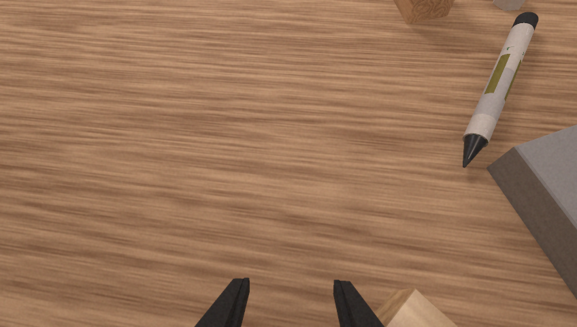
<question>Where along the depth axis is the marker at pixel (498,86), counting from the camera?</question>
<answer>About 15.8 cm</answer>
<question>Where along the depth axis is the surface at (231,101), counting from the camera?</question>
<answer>About 18.0 cm</answer>
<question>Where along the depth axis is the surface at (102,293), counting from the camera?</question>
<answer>About 13.9 cm</answer>
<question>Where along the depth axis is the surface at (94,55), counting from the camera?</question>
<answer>About 20.4 cm</answer>
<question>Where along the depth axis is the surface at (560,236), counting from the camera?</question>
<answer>About 12.2 cm</answer>
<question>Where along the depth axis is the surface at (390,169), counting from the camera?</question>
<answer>About 15.5 cm</answer>
